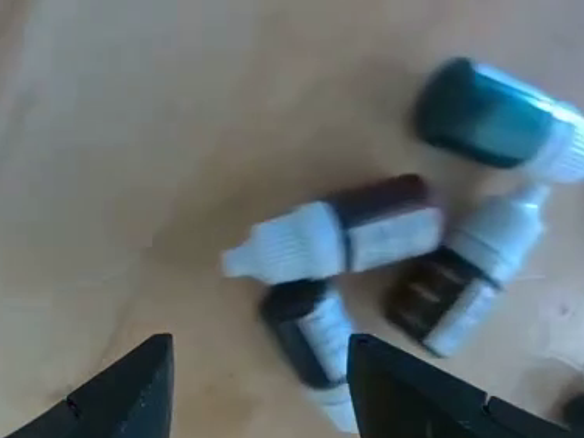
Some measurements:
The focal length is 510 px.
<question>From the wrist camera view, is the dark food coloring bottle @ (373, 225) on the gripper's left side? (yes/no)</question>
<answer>No.</answer>
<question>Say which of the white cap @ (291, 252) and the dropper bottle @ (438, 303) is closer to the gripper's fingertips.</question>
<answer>The white cap.</answer>
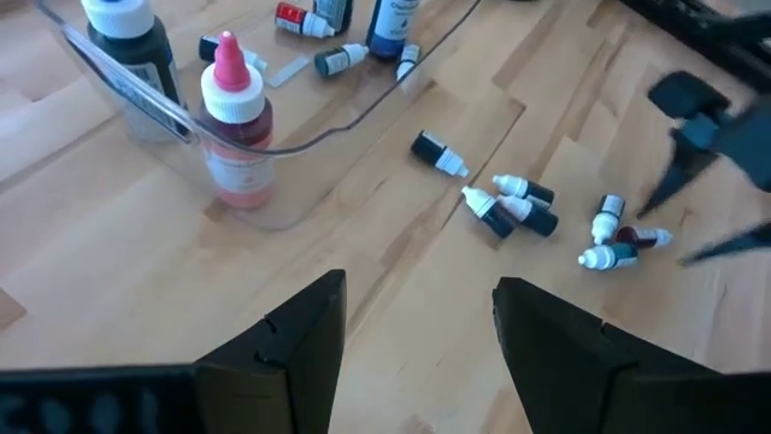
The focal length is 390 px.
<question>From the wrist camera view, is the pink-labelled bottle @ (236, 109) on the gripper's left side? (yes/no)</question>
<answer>Yes.</answer>
